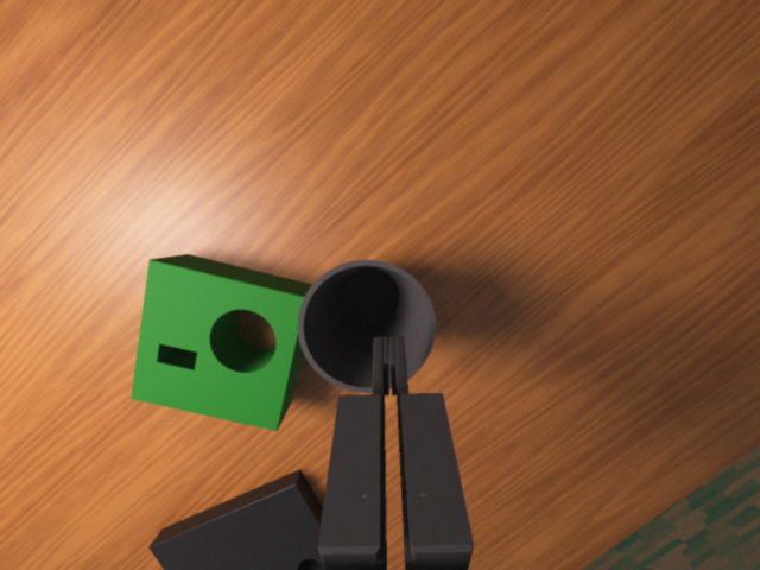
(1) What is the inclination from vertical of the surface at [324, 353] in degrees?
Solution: 7
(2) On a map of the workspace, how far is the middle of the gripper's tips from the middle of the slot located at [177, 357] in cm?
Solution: 14.1
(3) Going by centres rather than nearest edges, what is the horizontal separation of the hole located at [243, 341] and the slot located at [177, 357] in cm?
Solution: 4.6
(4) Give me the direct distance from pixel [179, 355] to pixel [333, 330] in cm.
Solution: 11.5
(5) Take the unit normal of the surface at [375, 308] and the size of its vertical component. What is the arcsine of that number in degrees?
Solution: 90
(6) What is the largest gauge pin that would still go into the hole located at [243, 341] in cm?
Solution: 4.4
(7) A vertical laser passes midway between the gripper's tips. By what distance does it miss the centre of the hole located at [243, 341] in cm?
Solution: 9.6
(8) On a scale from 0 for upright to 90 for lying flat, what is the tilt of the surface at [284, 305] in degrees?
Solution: 90
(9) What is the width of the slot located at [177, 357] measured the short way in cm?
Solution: 1.3
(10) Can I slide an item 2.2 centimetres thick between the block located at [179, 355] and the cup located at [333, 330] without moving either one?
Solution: No
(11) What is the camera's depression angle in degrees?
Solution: 80
